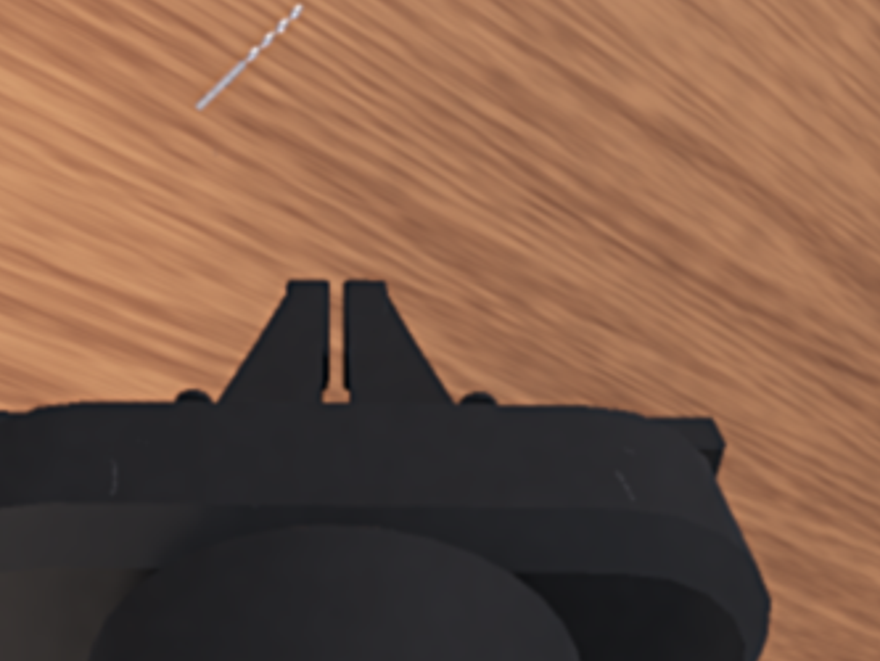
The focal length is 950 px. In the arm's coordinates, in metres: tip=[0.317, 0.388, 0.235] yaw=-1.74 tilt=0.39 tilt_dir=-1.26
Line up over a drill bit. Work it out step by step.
Drill bit: at (241, 64)
Going straight down, the gripper lands at: (130, 75)
Error right in the image ≈ 0.044 m
Error up in the image ≈ 0.002 m
Image right, in the arm's axes = (cos(yaw), sin(yaw)) = (cos(-1.74), sin(-1.74)) = (-0.168, -0.986)
Image up, in the arm's axes = (-sin(yaw), cos(yaw)) = (0.986, -0.168)
Move = error right * image right + error up * image up = 0.044 * (-0.168, -0.986) + 0.002 * (0.986, -0.168) = (-0.005, -0.044) m
New position = tip + move = (0.317, 0.388) + (-0.005, -0.044) = (0.312, 0.344) m
Length of the move = sqrt((-0.005)^2 + (-0.044)^2) = 0.044 m
Already lined up (within 0.02 m)? 0.044 >= 0.02, so no
